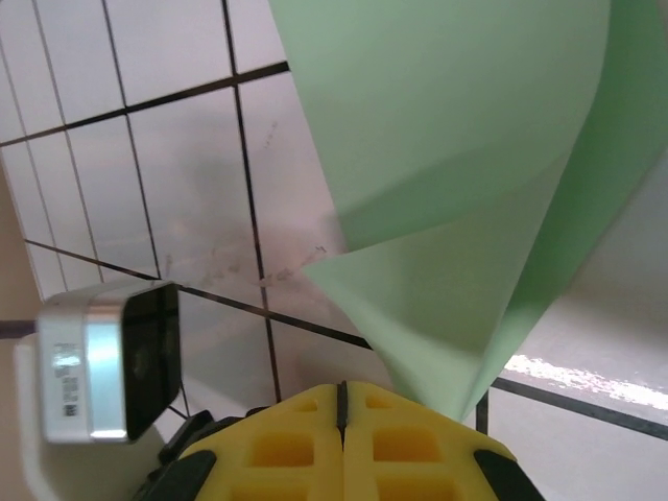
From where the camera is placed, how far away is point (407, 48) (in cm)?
11.4

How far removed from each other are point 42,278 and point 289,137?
1.406 ft

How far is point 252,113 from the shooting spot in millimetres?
162

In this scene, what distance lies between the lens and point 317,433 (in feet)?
0.224

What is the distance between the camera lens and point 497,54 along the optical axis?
0.100m

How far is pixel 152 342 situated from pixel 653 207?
5.58 inches

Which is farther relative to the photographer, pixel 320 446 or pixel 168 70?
pixel 168 70

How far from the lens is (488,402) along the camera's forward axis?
0.126 meters

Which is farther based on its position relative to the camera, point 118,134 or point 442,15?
point 118,134

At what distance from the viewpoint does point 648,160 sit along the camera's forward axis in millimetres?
86

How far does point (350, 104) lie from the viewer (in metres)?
0.131

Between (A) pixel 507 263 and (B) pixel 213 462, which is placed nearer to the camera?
(B) pixel 213 462

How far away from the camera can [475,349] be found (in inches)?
4.67

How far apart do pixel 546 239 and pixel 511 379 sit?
4.4 centimetres

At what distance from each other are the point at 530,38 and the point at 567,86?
1.4cm

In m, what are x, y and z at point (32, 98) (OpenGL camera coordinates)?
(-0.237, 0.123, -0.322)

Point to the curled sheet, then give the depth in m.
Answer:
[470, 209], 0.112 m

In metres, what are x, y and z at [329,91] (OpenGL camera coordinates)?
(-0.001, 0.054, -0.135)
